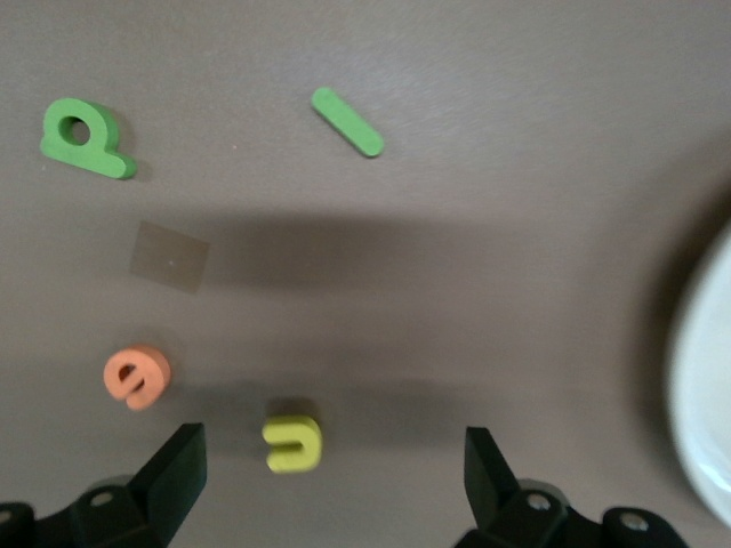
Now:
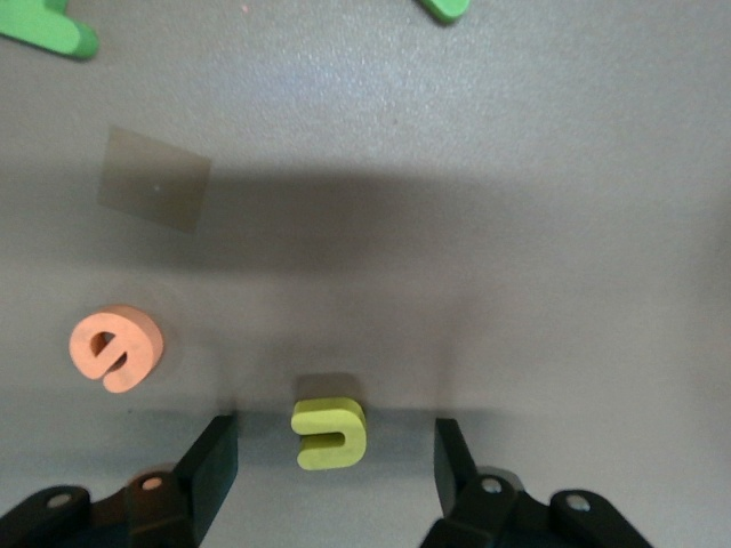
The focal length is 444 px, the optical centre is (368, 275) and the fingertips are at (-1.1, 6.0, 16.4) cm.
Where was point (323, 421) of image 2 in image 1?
[287, 433]
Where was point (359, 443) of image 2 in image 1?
[314, 451]
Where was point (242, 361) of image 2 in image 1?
[230, 385]
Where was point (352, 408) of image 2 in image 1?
[310, 423]
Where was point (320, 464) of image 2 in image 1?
[285, 466]
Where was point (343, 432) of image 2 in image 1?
[302, 442]
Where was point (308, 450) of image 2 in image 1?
[276, 455]
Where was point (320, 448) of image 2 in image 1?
[285, 454]
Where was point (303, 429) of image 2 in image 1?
[271, 439]
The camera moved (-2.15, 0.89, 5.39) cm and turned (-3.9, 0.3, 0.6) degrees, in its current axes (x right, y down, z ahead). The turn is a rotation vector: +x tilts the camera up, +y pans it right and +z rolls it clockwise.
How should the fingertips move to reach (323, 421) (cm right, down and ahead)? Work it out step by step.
Match in image 1: (287, 433)
Lens distortion: small
Corrected for the turn = (287, 433) rotated by (3.9, -0.3, -0.6) degrees = (288, 401)
Disparity in x = 288 - 323 = -35 px
Pixels from centre = 288 - 368 = -80 px
Depth = (focal length * move right - pixels from centre * move ahead) / disparity = (444 * (-2.15) - (-80) * 5.39) / (-35) = (-954.6 - (-431.2)) / (-35) = -523.4 / (-35) = 15.0 cm
Right of the camera = (x - centre x) * depth / focal length = (323 - 368) * 15.0 / 444 = -1.5 cm
Down from the camera = (y - centre y) * depth / focal length = (421 - 275) * 15.0 / 444 = 4.9 cm
Offset = (right, down, depth) - fingertips = (-1.5, 4.9, 15.0) - (-1.1, 6.0, 16.4) = (-0.4, -1.1, -1.4) cm
Between the fingers? maybe
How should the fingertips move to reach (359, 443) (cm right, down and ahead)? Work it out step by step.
Match in image 1: (314, 451)
Lens distortion: small
Corrected for the turn = (314, 451) rotated by (3.9, -0.3, -0.6) degrees = (315, 418)
Disparity in x = 315 - 359 = -44 px
Pixels from centre = 315 - 368 = -53 px
Depth = (focal length * move right - pixels from centre * move ahead) / disparity = (444 * (-2.15) - (-53) * 5.39) / (-44) = (-954.6 - (-285.67)) / (-44) = -668.93 / (-44) = 15.2 cm
Right of the camera = (x - centre x) * depth / focal length = (359 - 368) * 15.2 / 444 = -0.3 cm
Down from the camera = (y - centre y) * depth / focal length = (443 - 275) * 15.2 / 444 = 5.8 cm
Offset = (right, down, depth) - fingertips = (-0.3, 5.8, 15.2) - (-1.1, 6.0, 16.4) = (0.8, -0.2, -1.2) cm
Between the fingers? yes
